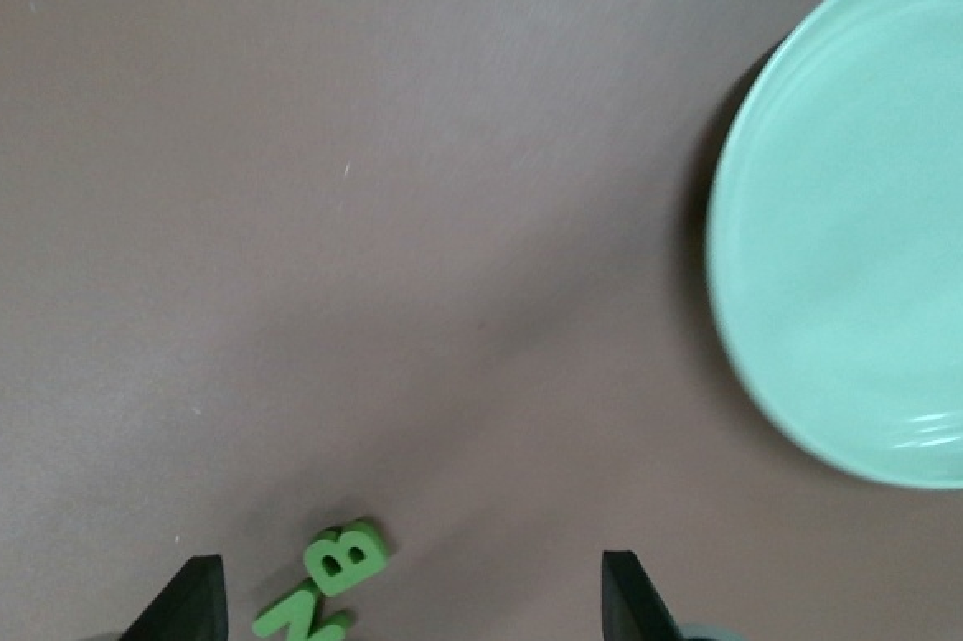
Compute the distance from the fingertips to the pale mint green plate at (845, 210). Use centimeters.
Answer:
20.9
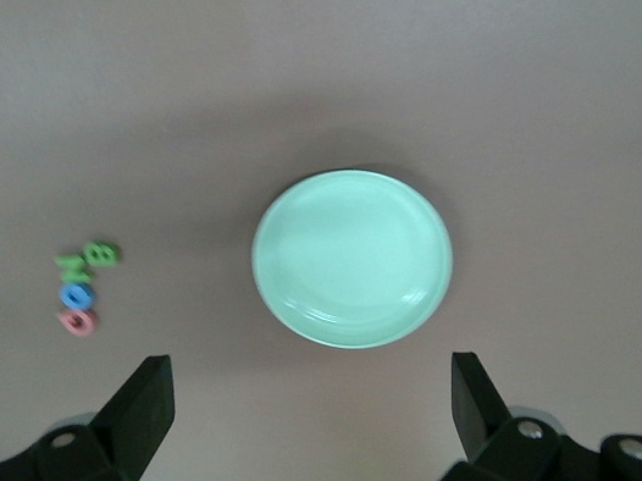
Compute the distance from the fingertips to the pale mint green plate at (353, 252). Use centimeters.
Answer:
33.5
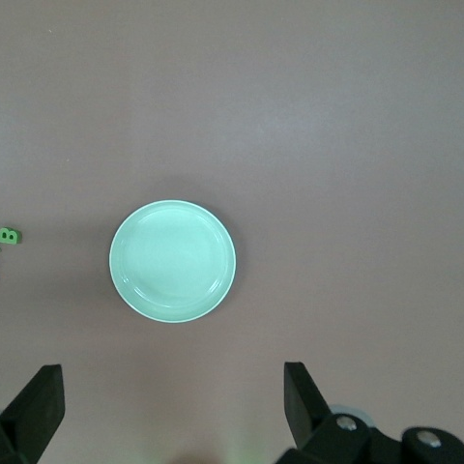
Compute the distance from the fingertips to the pale mint green plate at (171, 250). Use centimeters.
Answer:
44.4
